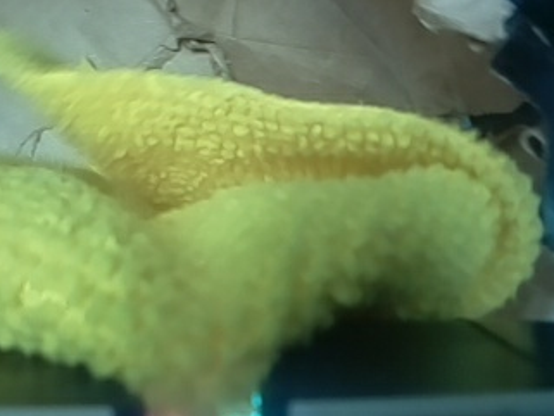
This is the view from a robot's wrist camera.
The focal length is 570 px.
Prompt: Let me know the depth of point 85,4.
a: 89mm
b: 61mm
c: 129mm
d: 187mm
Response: d

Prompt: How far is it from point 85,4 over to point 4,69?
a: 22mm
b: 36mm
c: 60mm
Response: b

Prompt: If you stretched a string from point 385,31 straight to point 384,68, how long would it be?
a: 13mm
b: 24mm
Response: a

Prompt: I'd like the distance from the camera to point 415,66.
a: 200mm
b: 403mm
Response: a

